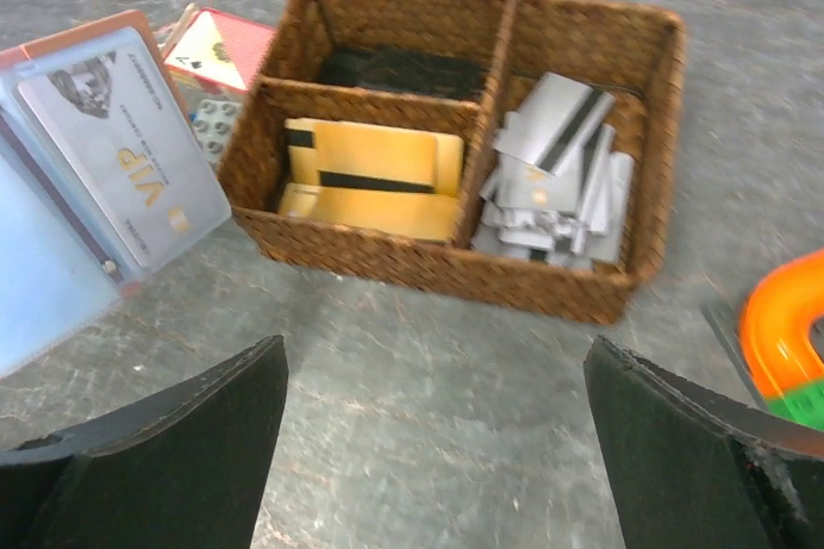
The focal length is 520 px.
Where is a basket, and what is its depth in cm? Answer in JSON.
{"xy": [606, 44], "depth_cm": 35.3}
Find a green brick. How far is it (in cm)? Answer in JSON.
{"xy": [813, 405], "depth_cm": 28.0}
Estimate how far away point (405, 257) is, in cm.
30.1
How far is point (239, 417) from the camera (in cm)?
11.2
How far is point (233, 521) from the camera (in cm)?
10.9
